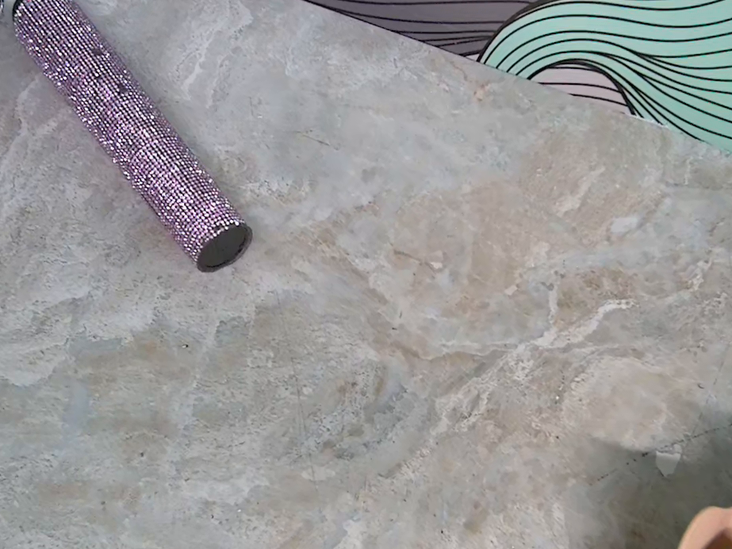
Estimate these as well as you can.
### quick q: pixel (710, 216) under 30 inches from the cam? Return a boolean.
True

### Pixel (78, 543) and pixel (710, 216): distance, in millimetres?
496 millimetres

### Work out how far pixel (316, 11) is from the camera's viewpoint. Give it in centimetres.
47.2 centimetres

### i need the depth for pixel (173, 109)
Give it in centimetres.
38.7 centimetres

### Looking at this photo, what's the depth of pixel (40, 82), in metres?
0.378 metres

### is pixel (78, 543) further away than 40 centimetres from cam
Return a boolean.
False

